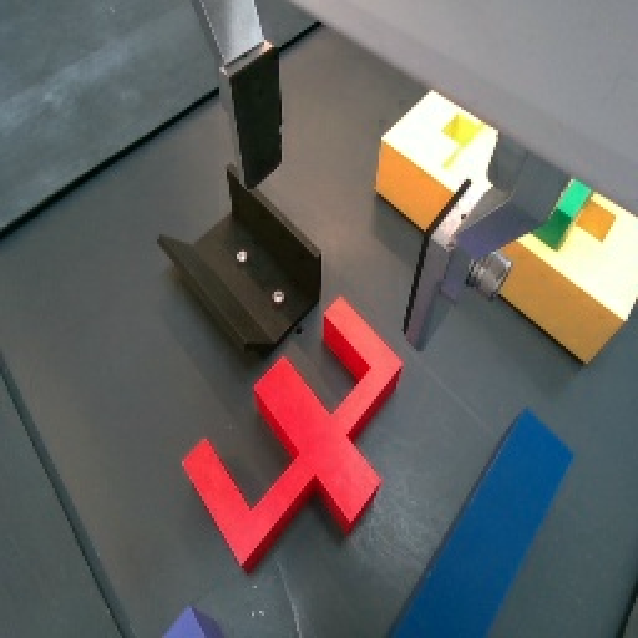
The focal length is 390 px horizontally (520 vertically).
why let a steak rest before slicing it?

Resting helps the meat hold on to its juices when it's cut.

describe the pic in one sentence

A gripper's two fingers hang over a dark work surface holding a black angled bracket, a red piece with three prongs on one side, a blue bar and a yellow block with cutouts.

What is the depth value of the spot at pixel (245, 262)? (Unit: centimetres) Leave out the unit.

37.1

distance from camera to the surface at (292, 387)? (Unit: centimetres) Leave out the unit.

28.9

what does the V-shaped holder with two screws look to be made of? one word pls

Plastic

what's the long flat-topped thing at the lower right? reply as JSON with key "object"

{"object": "blue bar"}

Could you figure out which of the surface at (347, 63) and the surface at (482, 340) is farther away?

surface at (347, 63)

